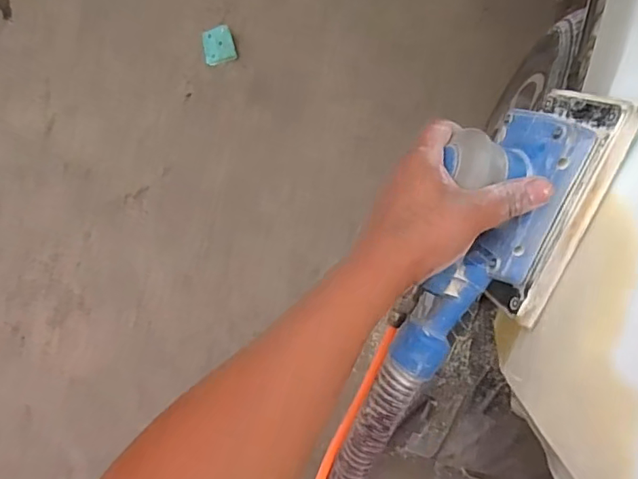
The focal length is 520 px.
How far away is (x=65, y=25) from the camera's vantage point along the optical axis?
4.008ft

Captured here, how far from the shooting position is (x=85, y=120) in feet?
3.939

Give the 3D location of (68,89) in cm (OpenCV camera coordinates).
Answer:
(-60.1, -35.9, 120.4)

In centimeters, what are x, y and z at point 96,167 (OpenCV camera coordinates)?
(-52.1, -16.8, 118.3)

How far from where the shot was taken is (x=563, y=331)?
37.1 cm

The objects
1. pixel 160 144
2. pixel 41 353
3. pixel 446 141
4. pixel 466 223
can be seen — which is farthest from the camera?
pixel 160 144

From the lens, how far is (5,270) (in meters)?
1.118

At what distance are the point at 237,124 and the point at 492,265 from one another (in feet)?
3.156

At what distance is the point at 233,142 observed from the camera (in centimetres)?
122.9

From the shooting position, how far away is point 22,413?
1092 mm

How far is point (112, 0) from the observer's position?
1.263 meters

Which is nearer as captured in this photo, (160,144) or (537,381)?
(537,381)

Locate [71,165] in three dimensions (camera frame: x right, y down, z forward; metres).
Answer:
(-0.581, -0.174, 1.186)

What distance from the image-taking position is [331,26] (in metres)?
1.314

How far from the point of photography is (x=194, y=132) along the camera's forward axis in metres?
1.237

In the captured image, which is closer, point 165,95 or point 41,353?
point 41,353

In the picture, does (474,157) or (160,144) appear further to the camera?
(160,144)

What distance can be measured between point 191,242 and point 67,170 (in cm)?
33.6

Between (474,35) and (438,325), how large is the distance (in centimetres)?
123.0

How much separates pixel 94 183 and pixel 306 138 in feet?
1.669

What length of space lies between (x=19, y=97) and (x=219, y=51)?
48.6cm

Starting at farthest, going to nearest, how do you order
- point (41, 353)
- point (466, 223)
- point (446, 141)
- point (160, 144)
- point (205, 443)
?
point (160, 144) > point (41, 353) > point (446, 141) > point (466, 223) > point (205, 443)

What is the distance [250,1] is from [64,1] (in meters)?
0.459
